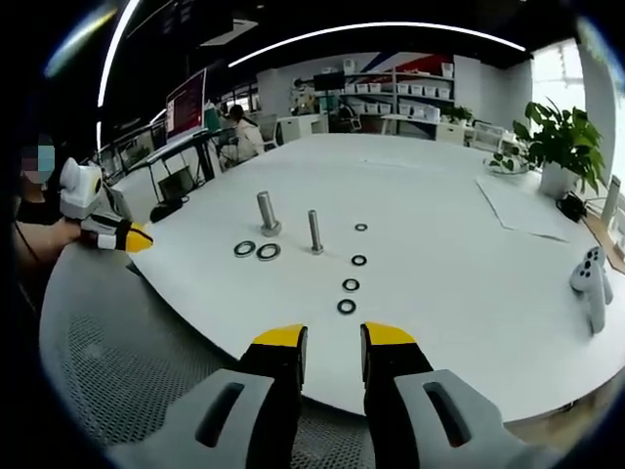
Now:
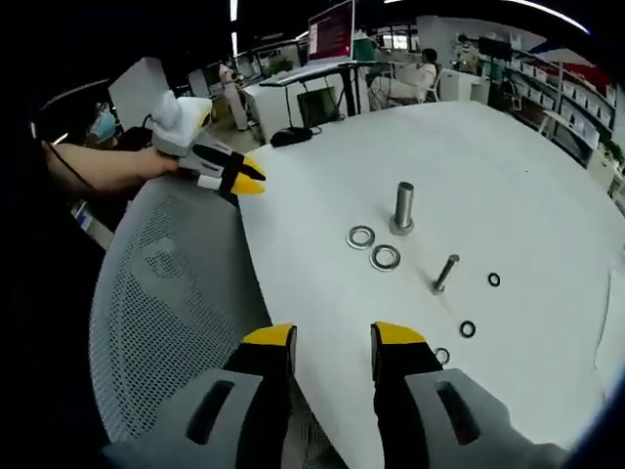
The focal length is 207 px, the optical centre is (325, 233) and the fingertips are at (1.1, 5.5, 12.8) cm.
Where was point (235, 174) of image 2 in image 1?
[126, 231]
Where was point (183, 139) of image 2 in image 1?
[82, 200]
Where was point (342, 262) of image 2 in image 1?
[236, 269]
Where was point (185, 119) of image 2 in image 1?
[82, 180]
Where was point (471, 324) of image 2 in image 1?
[360, 256]
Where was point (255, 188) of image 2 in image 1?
[144, 243]
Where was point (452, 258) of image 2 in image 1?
[310, 212]
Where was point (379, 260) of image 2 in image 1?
[264, 255]
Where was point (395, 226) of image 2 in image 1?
[267, 230]
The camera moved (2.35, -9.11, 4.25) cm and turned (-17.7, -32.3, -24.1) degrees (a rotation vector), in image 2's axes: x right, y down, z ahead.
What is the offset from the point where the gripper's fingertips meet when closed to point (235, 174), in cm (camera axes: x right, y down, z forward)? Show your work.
Match in image 1: (126, 231)
Lens distortion: too large to triangulate
Estimated depth ≈ 26.2 cm
Right of the camera ≈ -12.6 cm
Down from the camera ≈ -8.3 cm
From the fingertips = (right, down, depth) - fingertips = (-12.6, -8.3, 26.2) - (1.1, 5.5, 12.8) = (-13.7, -13.8, 13.4) cm
Is that point where the fingertips would close? no
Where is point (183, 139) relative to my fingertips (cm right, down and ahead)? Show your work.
Match in image 1: (82, 200)
Lens distortion: too large to triangulate
Estimated depth ≈ 18.5 cm
Right of the camera ≈ -17.1 cm
Down from the camera ≈ -11.4 cm
From the fingertips = (right, down, depth) - fingertips = (-17.1, -11.4, 18.5) - (1.1, 5.5, 12.8) = (-18.2, -16.9, 5.7) cm
Is that point where the fingertips would close? no
